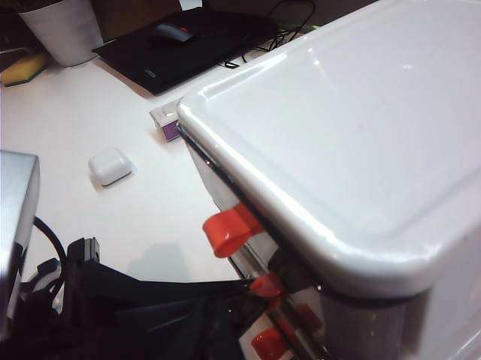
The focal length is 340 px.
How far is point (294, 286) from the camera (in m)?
0.122
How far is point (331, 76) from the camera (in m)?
0.151
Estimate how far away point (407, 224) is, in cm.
8.4
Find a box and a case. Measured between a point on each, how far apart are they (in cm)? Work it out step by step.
Box: pixel (167, 121), depth: about 43.9 cm
Case: pixel (110, 166), depth: about 40.3 cm
Difference across the image: about 8.3 cm
Depth difference = 43.9 - 40.3 = 3.6 cm
Total distance = sqrt(difference across the image^2 + depth difference^2) = sqrt(8.3^2 + 3.6^2) = 9.0 cm
